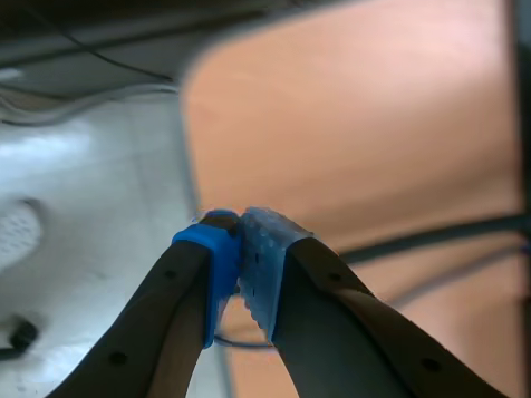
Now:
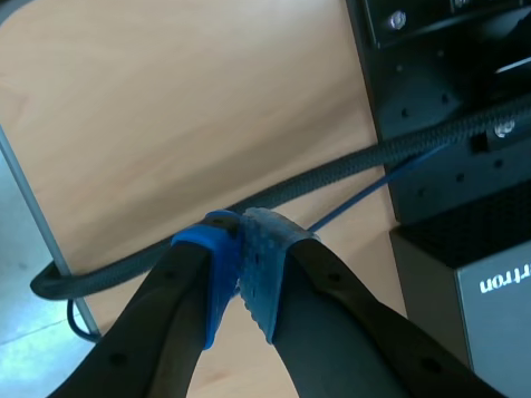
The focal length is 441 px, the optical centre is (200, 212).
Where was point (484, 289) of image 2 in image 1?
out of view
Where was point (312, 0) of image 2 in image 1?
[481, 71]
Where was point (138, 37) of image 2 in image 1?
[318, 80]
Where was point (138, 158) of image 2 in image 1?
[293, 184]
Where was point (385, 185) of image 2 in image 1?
[523, 254]
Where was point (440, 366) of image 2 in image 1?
on the gripper
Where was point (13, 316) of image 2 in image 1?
[82, 320]
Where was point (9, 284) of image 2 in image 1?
[84, 290]
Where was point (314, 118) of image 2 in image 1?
[461, 177]
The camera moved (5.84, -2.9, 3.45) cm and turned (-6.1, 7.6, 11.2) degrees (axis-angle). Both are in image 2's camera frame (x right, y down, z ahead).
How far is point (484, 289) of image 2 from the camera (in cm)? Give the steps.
Match in image 1: out of view, so can't triangulate
Estimated depth ≈ 26.0 cm
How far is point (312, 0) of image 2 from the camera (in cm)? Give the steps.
Match in image 1: (481, 71)
Lens distortion: small
With the camera's turn undone = (481, 71) rotated by (6.1, -7.6, -11.2) degrees = (380, -17)
Parallax in x = 380 - 312 = 68 px
Pixels from centre = 380 - 200 = 180 px
Depth = (focal length × move right - pixels from centre × move ahead) / parallax = (441 × 5.84 - 180 × 3.45) / 68 = (2575.44 - 621) / 68 = 1954.44 / 68 = 28.7 cm
